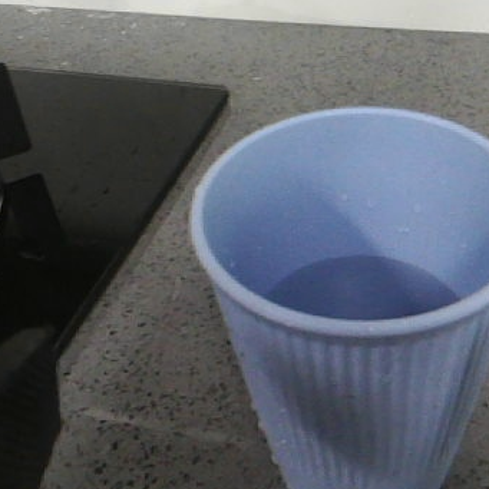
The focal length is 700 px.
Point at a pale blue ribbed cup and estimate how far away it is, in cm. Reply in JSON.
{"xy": [364, 402], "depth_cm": 16.1}
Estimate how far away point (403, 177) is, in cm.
21.0
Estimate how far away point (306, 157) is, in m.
0.209
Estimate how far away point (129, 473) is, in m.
0.232
